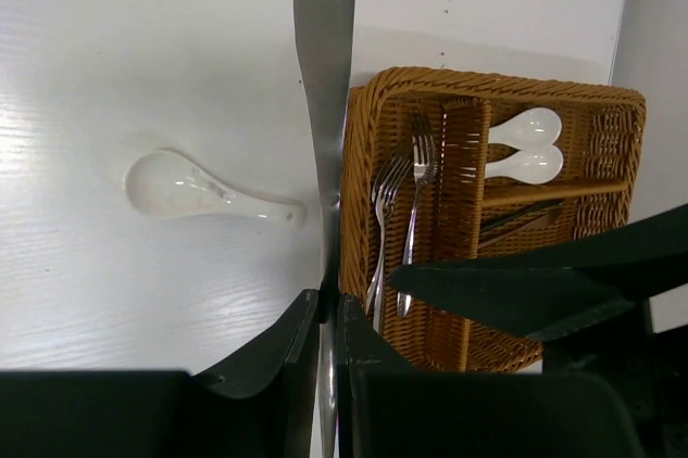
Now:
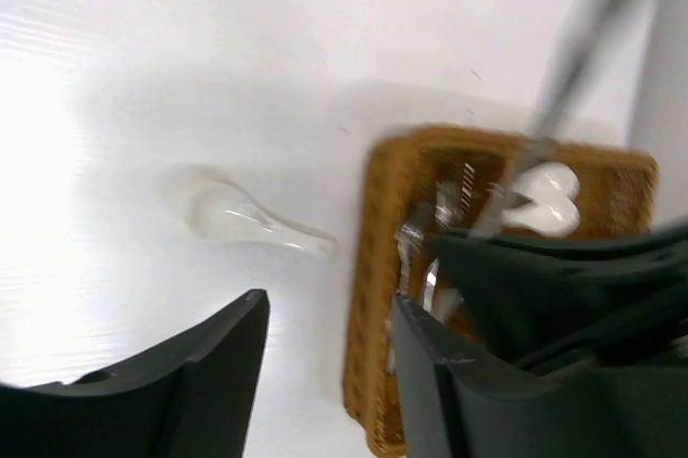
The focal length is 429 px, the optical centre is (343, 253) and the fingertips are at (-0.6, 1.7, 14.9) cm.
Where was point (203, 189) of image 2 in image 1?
[142, 158]
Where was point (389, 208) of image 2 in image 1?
[356, 165]
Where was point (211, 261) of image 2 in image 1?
[162, 239]
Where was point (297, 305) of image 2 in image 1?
[267, 279]
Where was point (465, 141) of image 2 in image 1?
[435, 86]
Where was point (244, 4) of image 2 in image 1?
out of view
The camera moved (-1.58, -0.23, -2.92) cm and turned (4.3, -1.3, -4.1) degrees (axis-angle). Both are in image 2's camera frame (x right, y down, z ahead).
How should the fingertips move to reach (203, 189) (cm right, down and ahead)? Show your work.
Same point in image 1: (142, 158)
Lens distortion: small
Corrected for the turn = (142, 158) rotated by (-4.3, 1.3, 4.1) degrees = (163, 179)
Shift in x = 163 - 203 = -40 px
Pixels from centre = 163 - 343 = -180 px
Depth = (focal length · move right - pixels from centre · move ahead) / shift = (429 · (-1.58) - (-180) · (-2.92)) / (-40) = (-677.82 - 525.6) / (-40) = -1203.42 / (-40) = 30.1 cm
Right of the camera = (x - centre x) · depth / focal length = (203 - 343) · 30.1 / 429 = -9.8 cm
Down from the camera = (y - centre y) · depth / focal length = (189 - 253) · 30.1 / 429 = -4.5 cm
Offset = (right, down, depth) - fingertips = (-9.8, -4.5, 30.1) - (-0.6, 1.7, 14.9) = (-9.2, -6.2, 15.2) cm
Between the fingers? no
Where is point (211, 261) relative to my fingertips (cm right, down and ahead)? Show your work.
Same point in image 1: (162, 239)
Lens distortion: small
Corrected for the turn = (162, 239) rotated by (-4.3, 1.3, 4.1) degrees = (174, 259)
Shift in x = 174 - 211 = -37 px
Pixels from centre = 174 - 343 = -169 px
Depth = (focal length · move right - pixels from centre · move ahead) / shift = (429 · (-1.58) - (-169) · (-2.92)) / (-37) = (-677.82 - 493.48) / (-37) = -1171.3 / (-37) = 31.7 cm
Right of the camera = (x - centre x) · depth / focal length = (211 - 343) · 31.7 / 429 = -9.8 cm
Down from the camera = (y - centre y) · depth / focal length = (261 - 253) · 31.7 / 429 = 0.6 cm
Offset = (right, down, depth) - fingertips = (-9.8, 0.6, 31.7) - (-0.6, 1.7, 14.9) = (-9.2, -1.1, 16.8) cm
Between the fingers? no
